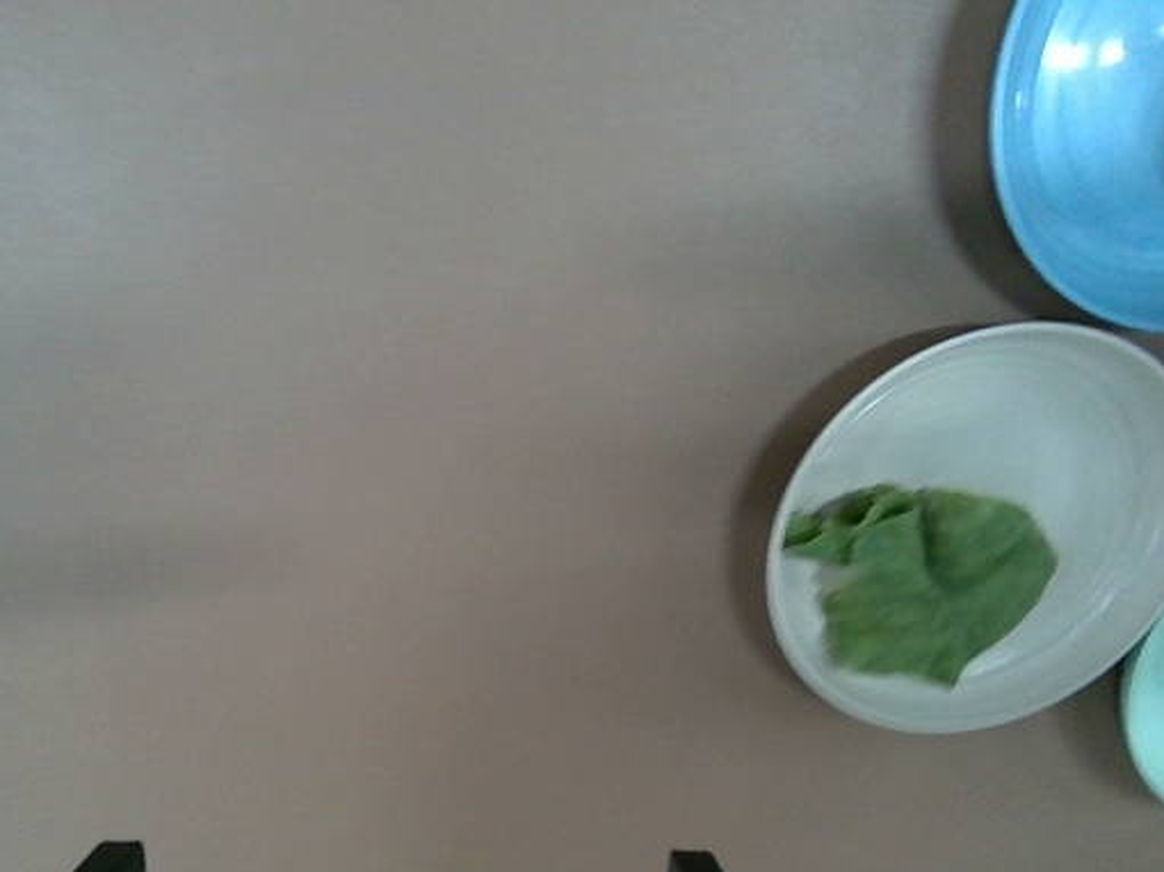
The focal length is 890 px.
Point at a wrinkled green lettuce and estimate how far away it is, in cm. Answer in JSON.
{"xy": [950, 569], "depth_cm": 41.1}
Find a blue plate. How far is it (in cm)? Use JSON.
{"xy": [1087, 112], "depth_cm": 34.6}
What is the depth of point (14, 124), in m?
0.350
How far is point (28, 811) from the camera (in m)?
0.479
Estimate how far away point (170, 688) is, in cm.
45.1
